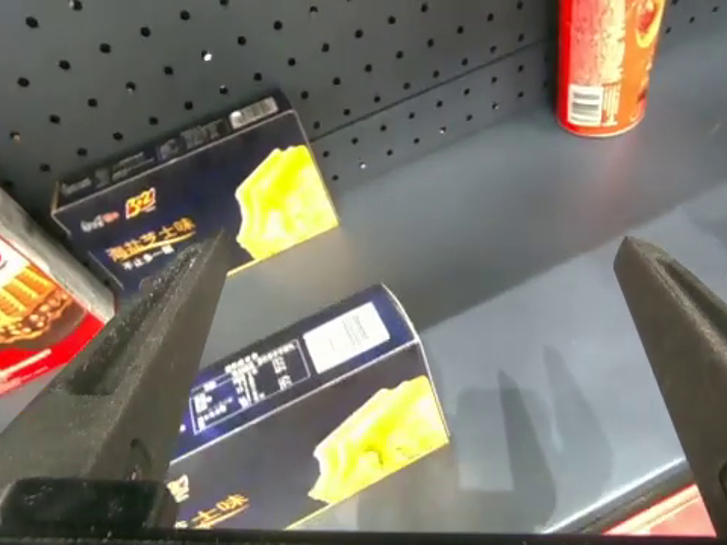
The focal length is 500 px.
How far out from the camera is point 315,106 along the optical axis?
1.214ft

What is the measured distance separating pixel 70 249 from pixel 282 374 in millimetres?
255

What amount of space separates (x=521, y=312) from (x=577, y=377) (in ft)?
0.17

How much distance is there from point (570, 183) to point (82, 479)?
1.208ft

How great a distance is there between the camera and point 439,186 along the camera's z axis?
398 millimetres

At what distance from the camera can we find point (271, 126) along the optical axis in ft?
1.07

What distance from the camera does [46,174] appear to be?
1.097 feet

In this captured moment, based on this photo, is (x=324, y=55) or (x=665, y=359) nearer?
(x=665, y=359)

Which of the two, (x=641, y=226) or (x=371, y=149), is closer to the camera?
(x=641, y=226)

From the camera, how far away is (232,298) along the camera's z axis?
376 millimetres

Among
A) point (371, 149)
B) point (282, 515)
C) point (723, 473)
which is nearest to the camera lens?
point (723, 473)

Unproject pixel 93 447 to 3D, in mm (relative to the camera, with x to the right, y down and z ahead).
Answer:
(-38, 24, 70)

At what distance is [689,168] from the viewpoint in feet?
1.14

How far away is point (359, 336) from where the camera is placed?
7.81 inches

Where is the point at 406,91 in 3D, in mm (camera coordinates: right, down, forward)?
(34, -140, 386)

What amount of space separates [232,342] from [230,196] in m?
0.10

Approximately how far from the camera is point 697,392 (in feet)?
0.30
